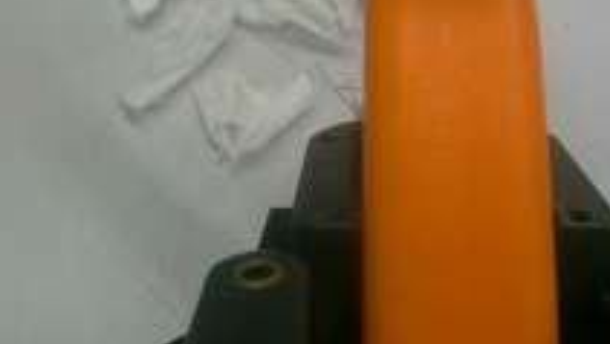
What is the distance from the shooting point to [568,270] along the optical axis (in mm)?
76

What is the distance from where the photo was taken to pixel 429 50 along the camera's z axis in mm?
79

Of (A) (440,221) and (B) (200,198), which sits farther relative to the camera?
(B) (200,198)

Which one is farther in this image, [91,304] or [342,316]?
[91,304]

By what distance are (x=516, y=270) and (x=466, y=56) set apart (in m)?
0.027

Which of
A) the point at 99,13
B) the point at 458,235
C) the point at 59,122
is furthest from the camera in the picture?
the point at 99,13

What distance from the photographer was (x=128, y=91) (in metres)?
0.241

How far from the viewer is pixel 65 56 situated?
255mm

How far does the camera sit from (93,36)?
0.851ft

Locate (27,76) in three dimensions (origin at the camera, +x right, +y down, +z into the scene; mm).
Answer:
(-106, -37, 251)

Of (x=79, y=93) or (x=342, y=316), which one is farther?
(x=79, y=93)

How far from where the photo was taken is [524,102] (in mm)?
76

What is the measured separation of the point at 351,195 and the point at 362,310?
0.053 ft

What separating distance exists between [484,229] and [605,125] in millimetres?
164

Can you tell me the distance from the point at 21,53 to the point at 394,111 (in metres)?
0.221

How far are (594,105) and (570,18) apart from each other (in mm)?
44

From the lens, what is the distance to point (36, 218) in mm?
217

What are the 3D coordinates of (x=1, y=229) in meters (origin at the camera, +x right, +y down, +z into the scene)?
(-0.097, 0.018, 0.216)

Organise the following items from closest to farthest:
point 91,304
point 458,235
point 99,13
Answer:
1. point 458,235
2. point 91,304
3. point 99,13

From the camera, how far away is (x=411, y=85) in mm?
78

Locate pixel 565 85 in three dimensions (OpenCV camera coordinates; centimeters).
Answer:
(9.6, -3.2, 22.1)

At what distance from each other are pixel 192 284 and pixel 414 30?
138mm

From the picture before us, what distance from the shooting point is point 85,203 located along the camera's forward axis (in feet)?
0.713
